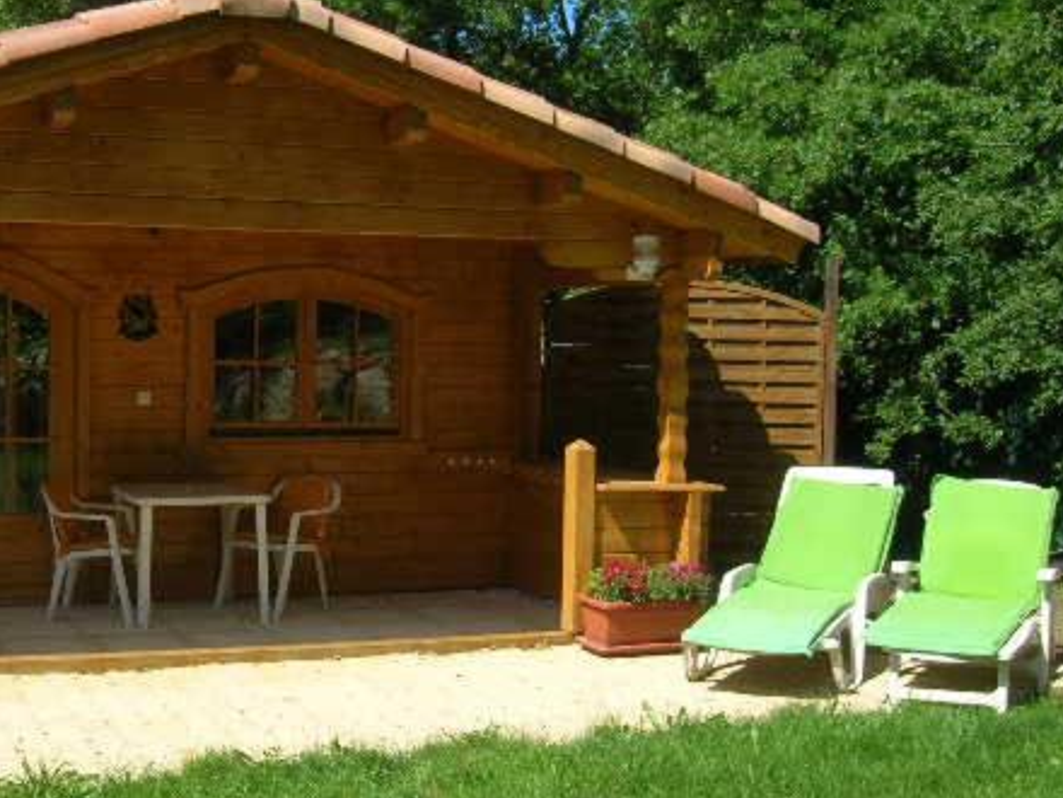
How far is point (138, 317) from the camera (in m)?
10.039
